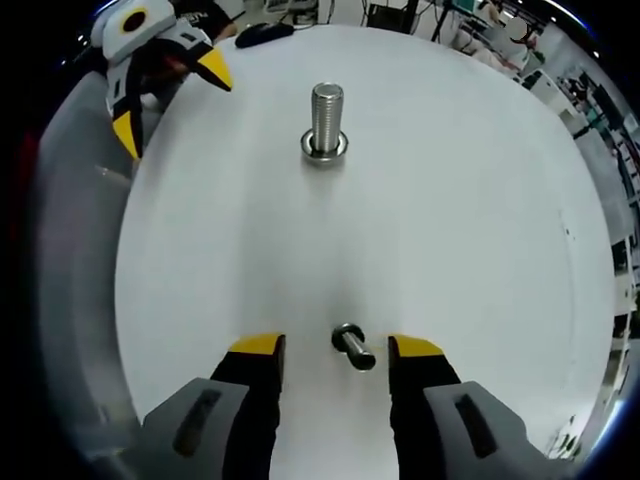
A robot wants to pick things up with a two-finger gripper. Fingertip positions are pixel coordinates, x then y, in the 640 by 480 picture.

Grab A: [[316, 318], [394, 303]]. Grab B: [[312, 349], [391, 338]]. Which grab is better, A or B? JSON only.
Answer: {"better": "B", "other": "slips"}

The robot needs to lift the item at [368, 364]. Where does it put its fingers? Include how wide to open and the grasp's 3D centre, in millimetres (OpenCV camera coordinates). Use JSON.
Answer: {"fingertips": [[336, 312], [370, 379]], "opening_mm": 46, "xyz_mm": [15, 57, 106]}

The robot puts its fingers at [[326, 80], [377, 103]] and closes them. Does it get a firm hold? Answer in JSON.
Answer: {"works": false, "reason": "misses"}

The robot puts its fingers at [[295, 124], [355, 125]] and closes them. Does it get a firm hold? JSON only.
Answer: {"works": true}

